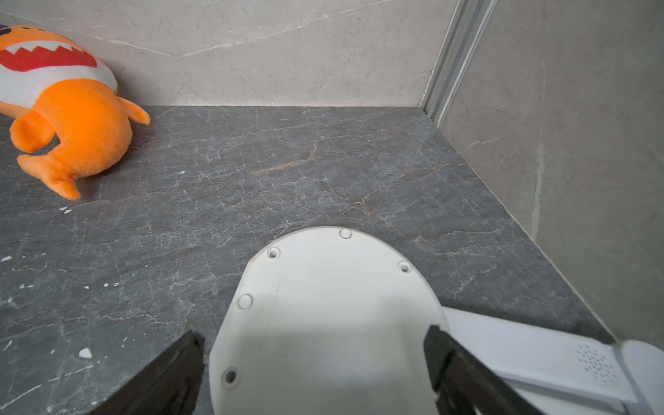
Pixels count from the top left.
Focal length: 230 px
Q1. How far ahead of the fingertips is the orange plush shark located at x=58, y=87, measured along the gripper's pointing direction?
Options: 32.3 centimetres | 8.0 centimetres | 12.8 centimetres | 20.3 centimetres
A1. 20.3 centimetres

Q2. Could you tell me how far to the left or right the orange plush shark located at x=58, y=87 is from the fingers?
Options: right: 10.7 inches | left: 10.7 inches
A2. left: 10.7 inches

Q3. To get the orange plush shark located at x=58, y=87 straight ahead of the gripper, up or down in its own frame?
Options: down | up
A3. up

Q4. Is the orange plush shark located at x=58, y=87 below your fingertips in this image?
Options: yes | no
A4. no

